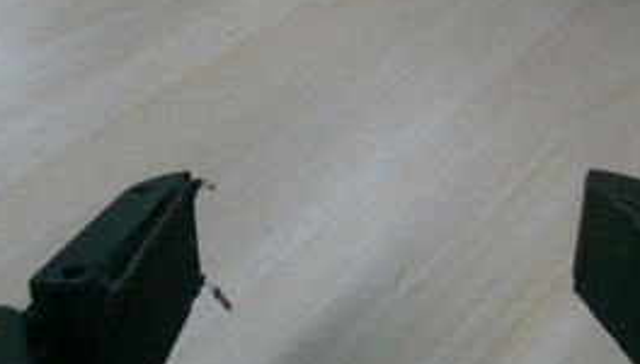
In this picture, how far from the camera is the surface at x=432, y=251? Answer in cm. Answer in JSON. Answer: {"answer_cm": 16.2}
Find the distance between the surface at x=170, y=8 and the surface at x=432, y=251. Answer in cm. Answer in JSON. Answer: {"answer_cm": 14.3}
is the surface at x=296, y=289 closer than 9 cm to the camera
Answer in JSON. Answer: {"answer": false}
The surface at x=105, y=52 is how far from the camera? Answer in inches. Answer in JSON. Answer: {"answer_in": 7.9}
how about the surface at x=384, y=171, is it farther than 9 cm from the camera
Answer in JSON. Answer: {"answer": true}
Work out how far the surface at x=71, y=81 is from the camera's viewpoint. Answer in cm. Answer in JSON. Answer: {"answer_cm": 19.3}
